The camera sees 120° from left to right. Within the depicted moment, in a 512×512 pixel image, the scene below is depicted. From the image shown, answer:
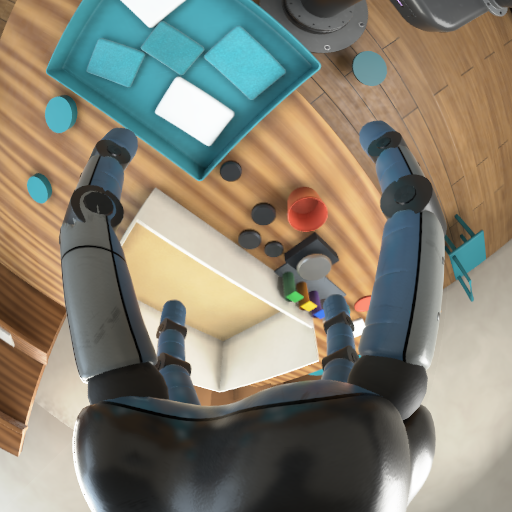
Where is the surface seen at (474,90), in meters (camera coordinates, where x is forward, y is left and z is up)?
(0.771, -1.269, 0.961)

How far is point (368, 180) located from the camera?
0.517 metres

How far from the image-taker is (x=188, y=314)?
875 mm

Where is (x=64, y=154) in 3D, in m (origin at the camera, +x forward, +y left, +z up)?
(0.445, 0.481, 0.255)

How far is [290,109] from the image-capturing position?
416 mm

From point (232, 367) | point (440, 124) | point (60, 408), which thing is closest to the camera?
point (232, 367)

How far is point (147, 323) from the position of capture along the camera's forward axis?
2.624 feet

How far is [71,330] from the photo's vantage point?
0.138ft

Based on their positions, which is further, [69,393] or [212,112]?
[69,393]

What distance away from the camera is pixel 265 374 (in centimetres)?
73.7

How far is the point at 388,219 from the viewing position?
0.062 meters

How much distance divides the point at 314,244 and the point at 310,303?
6.86 inches

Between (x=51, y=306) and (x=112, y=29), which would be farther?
(x=51, y=306)

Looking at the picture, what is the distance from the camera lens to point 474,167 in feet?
3.638

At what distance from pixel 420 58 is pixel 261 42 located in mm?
1104

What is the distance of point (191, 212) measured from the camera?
58.3cm

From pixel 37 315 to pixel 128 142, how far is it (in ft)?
5.197

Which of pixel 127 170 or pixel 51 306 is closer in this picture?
pixel 127 170

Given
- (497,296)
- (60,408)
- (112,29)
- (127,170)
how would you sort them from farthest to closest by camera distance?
(497,296) > (60,408) > (127,170) > (112,29)

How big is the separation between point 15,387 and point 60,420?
21.83 inches

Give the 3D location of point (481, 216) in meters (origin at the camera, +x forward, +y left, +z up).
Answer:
(1.368, -1.827, 0.320)

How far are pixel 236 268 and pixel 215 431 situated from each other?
0.564 m

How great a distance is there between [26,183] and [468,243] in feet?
7.253
